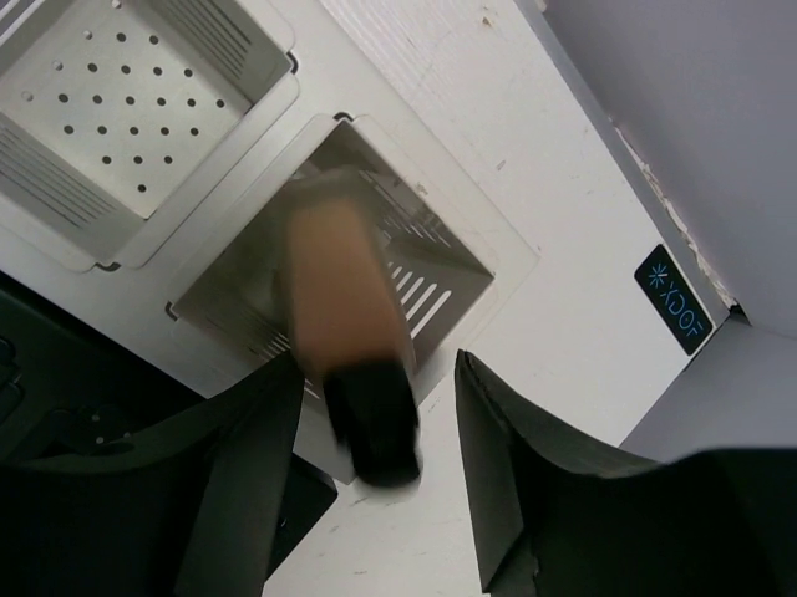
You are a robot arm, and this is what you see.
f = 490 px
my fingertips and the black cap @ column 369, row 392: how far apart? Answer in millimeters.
Approx. 33 millimeters.
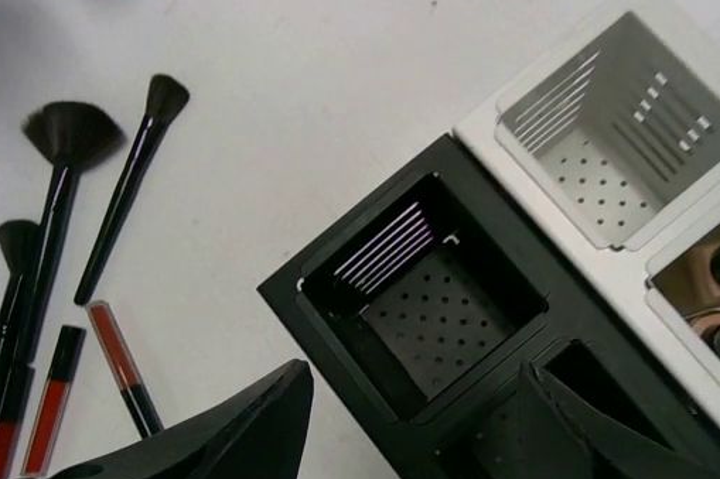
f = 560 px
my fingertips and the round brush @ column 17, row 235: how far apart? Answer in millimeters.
Approx. 382 millimeters.
